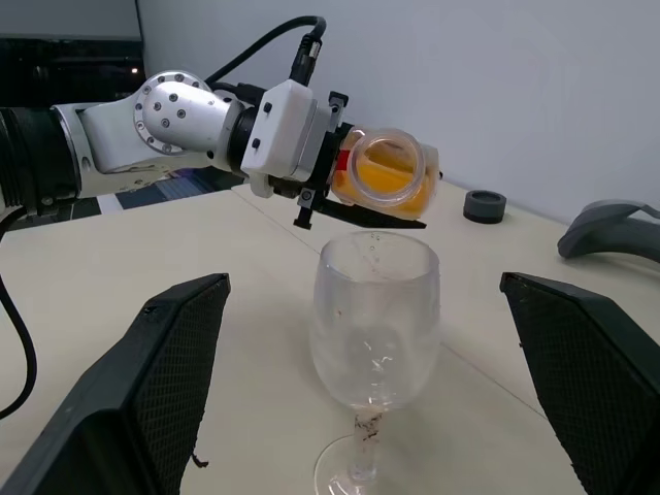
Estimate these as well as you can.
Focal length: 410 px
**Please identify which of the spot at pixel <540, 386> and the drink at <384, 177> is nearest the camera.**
spot at pixel <540, 386>

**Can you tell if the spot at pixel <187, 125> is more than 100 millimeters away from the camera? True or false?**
True

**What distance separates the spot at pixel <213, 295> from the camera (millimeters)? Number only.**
92

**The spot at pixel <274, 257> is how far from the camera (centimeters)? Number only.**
54.6

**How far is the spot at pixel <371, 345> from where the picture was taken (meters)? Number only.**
0.197

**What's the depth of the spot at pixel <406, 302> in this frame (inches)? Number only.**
7.6

